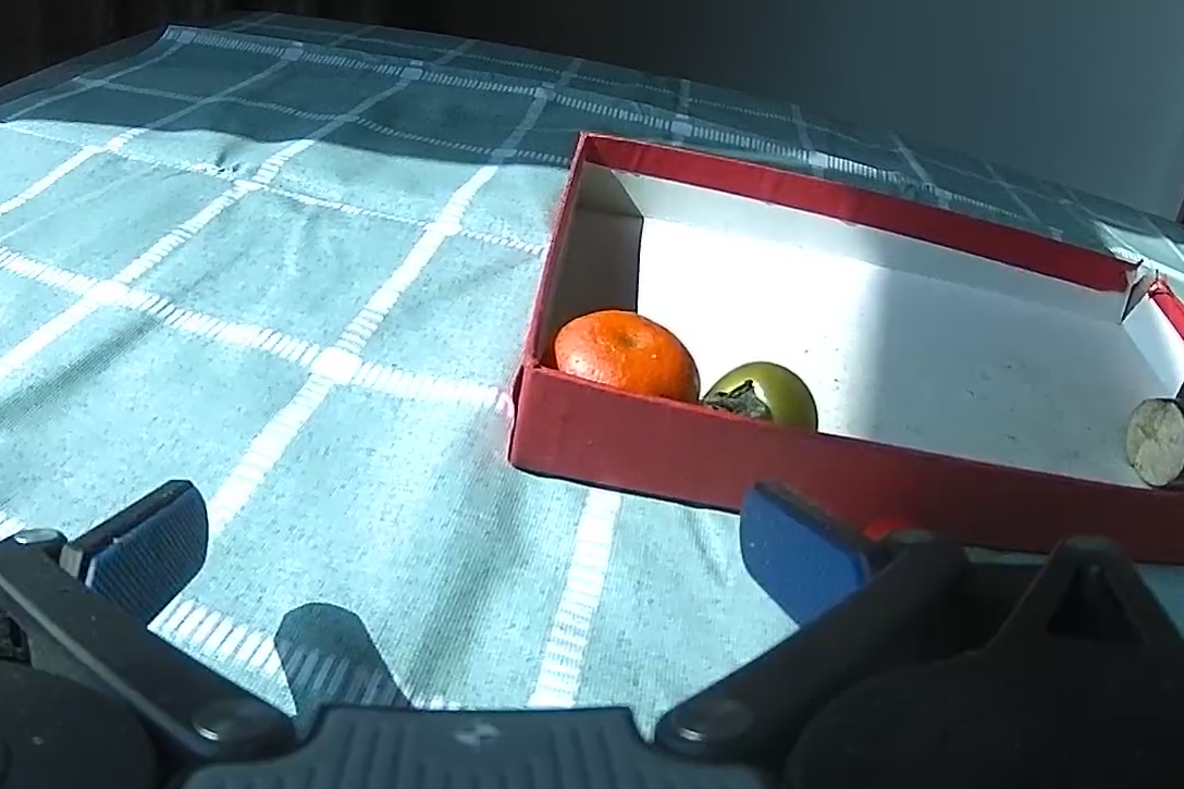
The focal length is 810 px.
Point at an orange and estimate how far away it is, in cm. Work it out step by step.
Location: (620, 349)
Endpoints: (559, 333), (695, 369)
Apparent size = sqrt((695 - 559)^2 + (369 - 333)^2) = 141 px
Physical size: about 3.8 cm
Distance from the camera = focal length * physical size / apparent size = 810 * 3.8 / 141 = 21.8 cm
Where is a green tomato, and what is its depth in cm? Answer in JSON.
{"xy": [760, 389], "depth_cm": 20.4}
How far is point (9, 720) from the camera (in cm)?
5.3
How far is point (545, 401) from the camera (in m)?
0.202
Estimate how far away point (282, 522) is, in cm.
18.7
